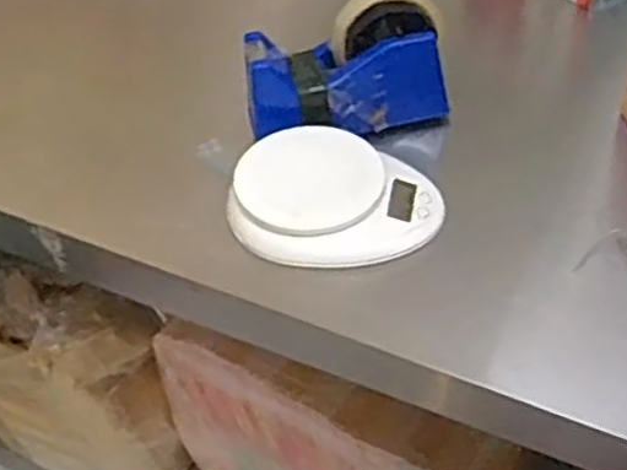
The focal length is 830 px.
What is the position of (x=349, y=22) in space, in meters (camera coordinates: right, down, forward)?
(0.029, -0.168, 0.655)

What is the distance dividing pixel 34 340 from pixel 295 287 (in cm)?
45.7

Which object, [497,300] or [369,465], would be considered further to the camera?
[369,465]

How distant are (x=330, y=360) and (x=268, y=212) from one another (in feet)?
0.369

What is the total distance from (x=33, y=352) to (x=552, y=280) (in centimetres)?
60.2

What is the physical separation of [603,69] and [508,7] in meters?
0.132

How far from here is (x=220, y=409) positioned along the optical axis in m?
1.003

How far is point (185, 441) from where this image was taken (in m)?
1.118

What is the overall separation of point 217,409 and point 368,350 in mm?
480

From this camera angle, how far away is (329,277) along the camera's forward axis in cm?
59.2

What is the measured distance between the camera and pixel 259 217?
59.6cm

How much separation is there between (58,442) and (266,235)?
0.619m

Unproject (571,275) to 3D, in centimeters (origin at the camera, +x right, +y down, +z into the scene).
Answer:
(18.4, 2.9, 57.3)

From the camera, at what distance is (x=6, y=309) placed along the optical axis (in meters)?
0.943

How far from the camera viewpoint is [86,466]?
44.98 inches

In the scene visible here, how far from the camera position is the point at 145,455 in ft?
3.588

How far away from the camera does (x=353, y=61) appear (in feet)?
2.156

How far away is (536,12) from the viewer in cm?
84.9

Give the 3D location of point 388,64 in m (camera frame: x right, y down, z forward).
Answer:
(0.060, -0.135, 0.653)
